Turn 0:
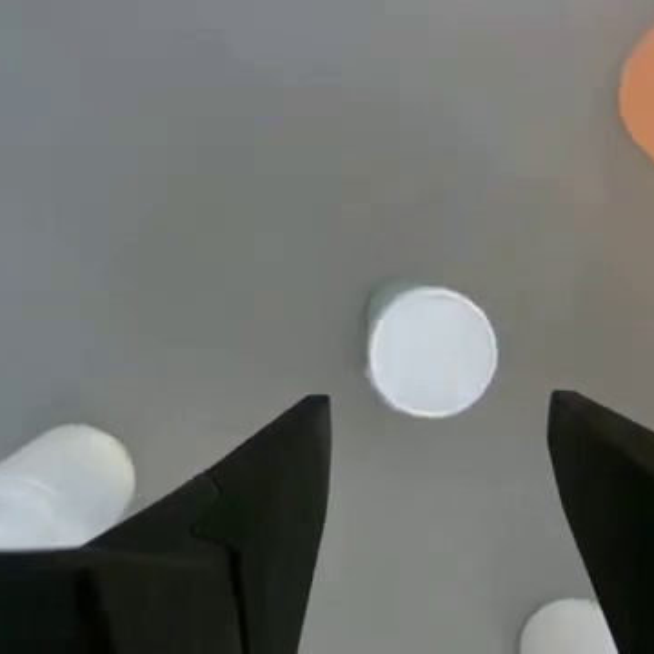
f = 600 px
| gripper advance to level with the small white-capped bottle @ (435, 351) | 1.9 centimeters |
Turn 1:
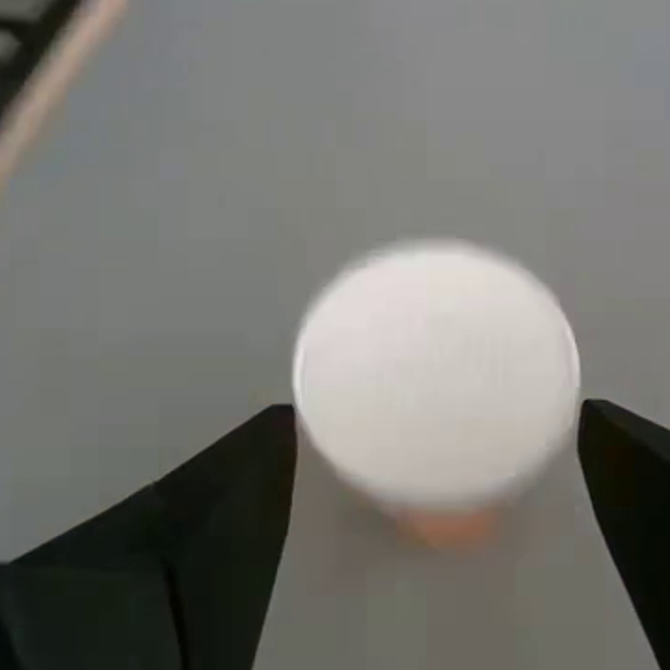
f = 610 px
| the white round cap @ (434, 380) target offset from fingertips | 0.4 centimeters to the left / 1.2 centimeters up / 0.0 centimeters forward |
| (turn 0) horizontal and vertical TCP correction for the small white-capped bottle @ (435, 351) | 0.4 centimeters to the left / 0.8 centimeters up |
